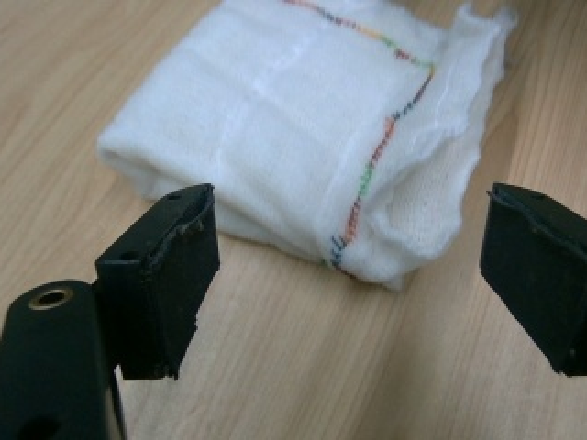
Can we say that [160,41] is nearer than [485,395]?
No

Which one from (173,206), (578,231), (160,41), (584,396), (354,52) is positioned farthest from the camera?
(160,41)

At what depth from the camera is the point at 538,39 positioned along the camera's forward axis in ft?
0.629

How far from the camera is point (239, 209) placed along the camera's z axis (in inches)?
6.00

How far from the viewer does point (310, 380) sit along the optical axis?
0.441ft

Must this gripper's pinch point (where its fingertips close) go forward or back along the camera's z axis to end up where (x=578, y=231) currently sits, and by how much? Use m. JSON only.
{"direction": "back", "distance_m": 0.041}

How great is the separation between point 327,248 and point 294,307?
0.090ft

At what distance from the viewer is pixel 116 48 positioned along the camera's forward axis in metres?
0.236

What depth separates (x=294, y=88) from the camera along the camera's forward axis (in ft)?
0.529

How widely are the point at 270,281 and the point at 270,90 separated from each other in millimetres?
76

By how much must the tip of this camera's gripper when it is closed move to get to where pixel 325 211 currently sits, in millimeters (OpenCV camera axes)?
(-8, -5, 26)

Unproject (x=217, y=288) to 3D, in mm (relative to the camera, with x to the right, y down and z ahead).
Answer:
(-29, 26, 155)

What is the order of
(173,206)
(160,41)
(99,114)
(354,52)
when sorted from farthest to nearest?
(160,41), (99,114), (354,52), (173,206)

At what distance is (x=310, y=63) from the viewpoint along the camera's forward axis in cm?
16.9

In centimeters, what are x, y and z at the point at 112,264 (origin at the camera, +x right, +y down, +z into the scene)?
(-3.1, 0.8, 7.1)

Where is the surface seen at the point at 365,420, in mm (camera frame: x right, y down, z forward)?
(23, 64, 126)

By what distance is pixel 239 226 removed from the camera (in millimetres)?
159

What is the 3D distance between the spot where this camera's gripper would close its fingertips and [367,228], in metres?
0.025

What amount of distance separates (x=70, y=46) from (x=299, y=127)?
6.83 inches

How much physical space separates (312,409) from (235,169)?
87 millimetres

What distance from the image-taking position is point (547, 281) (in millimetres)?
75

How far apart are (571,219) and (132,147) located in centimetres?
14.4

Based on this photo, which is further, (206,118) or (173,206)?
(206,118)

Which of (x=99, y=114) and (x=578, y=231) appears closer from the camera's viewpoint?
(x=578, y=231)

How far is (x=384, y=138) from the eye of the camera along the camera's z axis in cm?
14.8

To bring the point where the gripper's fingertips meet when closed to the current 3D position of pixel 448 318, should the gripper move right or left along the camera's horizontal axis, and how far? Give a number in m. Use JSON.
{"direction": "right", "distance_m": 0.036}

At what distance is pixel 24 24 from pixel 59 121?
0.317ft
